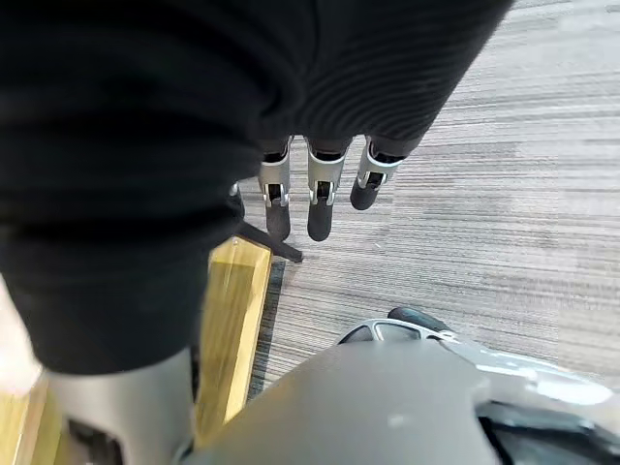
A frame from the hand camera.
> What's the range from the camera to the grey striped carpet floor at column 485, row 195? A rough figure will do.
Approx. 513mm
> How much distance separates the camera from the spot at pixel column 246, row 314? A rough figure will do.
Approx. 558mm
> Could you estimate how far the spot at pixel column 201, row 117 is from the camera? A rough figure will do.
Approx. 43mm
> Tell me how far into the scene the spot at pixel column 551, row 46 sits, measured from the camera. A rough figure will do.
Approx. 514mm
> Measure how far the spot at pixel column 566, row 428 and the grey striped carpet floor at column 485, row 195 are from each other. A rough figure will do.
Approx. 510mm
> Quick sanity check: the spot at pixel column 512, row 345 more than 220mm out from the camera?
Yes
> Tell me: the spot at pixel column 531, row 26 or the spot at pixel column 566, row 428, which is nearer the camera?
The spot at pixel column 566, row 428
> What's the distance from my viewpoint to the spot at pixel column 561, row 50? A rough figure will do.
Approx. 506mm
